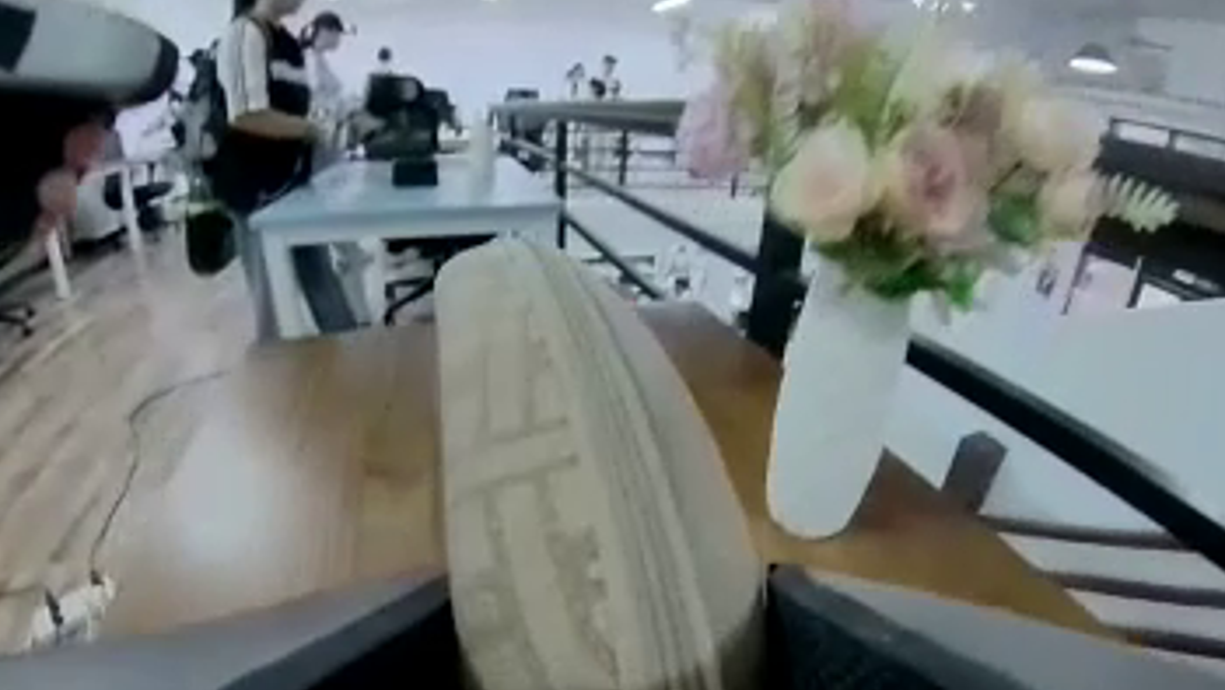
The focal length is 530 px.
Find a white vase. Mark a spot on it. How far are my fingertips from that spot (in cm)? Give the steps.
Where the fingertips would meet: at (603, 557), depth ≈ 10.7 cm
White vase: at (841, 397), depth ≈ 29.9 cm
Ahead = object depth − fingertip depth = 29.9 − 10.7 = 19.2 cm
Right of the fingertips ≈ 12.9 cm
Down from the fingertips ≈ 0.0 cm
Total distance = √(ahead² + right² + down²) = √(19.2² + 12.9² + 0.0²) = 23.1 cm
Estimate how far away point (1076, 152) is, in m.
0.186
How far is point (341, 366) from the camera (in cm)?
53.1
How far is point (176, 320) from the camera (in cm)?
221.7
